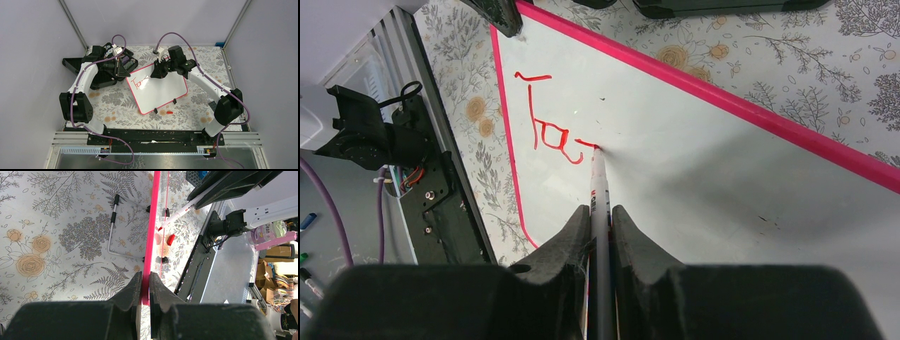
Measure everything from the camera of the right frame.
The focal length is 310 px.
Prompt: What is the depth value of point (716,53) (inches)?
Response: Somewhere near 13.8in.

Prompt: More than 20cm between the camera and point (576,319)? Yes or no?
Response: No

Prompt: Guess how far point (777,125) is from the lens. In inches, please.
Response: About 4.6in.

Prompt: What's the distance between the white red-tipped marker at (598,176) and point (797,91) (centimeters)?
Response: Around 27.0cm, point to point.

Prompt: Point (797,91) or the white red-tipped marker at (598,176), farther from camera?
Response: Point (797,91), by depth.

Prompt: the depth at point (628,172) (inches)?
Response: That's 7.6in.

